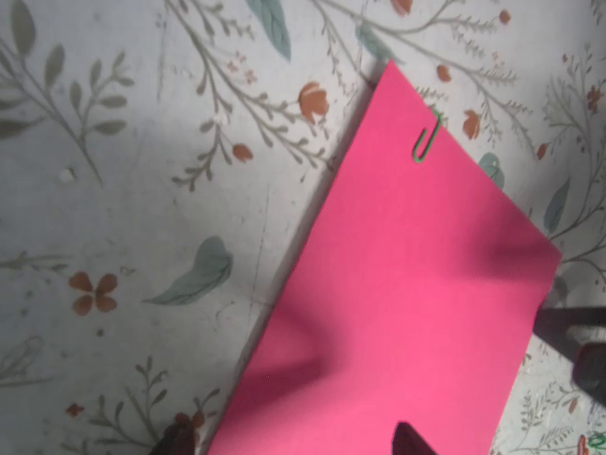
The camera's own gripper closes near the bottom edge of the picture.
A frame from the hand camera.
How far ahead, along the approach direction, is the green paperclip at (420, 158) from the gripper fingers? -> roughly 2.6 inches
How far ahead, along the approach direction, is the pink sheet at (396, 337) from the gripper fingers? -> roughly 1.5 inches
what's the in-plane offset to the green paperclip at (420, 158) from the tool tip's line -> right by 2.1 inches, up by 2.7 inches
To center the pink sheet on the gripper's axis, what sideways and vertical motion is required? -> right by 1.8 inches, up by 0.2 inches
